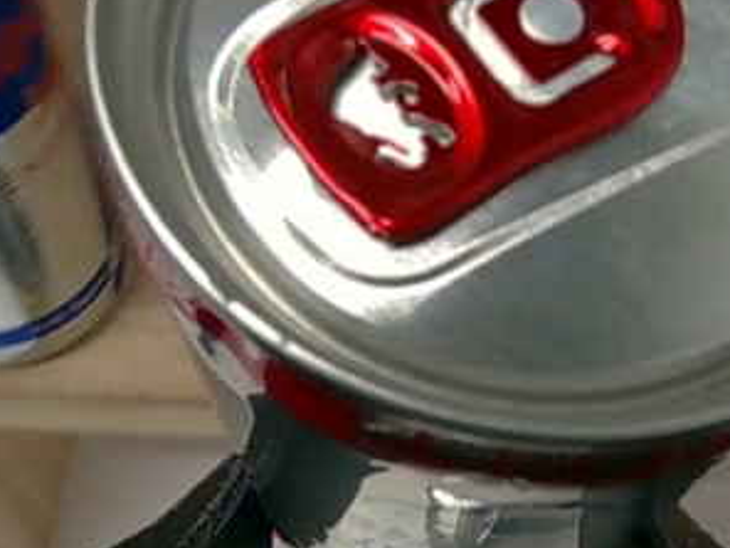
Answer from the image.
[INFO] depth at pixel [371, 3]: 6 centimetres.
[INFO] pixel [35, 3] depth from viewpoint: 17 centimetres.
[INFO] distance camera to pixel [99, 334]: 23 centimetres.
[INFO] range offset pixel [159, 398] behind pixel [356, 386]: 16 centimetres.
[INFO] pixel [657, 164] camera depth: 6 centimetres.
[INFO] pixel [50, 341] z distance from camera: 22 centimetres.
